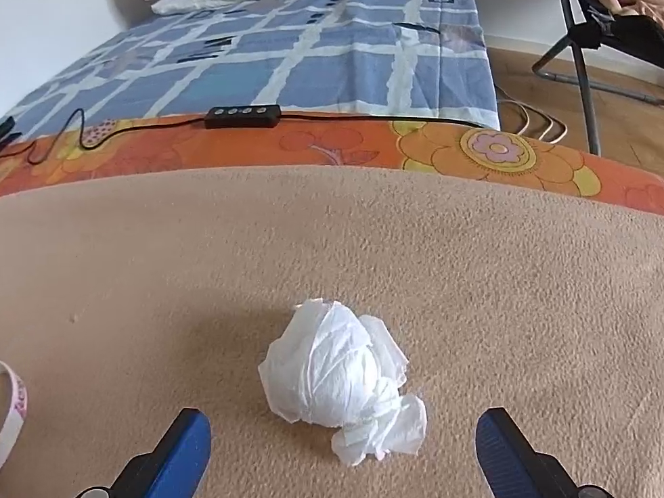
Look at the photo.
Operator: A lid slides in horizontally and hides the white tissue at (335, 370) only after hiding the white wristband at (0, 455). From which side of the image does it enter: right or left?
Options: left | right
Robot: left
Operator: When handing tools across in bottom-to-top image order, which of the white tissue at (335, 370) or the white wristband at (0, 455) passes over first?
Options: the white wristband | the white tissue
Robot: the white wristband
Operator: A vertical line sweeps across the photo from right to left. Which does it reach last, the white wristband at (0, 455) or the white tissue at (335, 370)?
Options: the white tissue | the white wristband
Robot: the white wristband
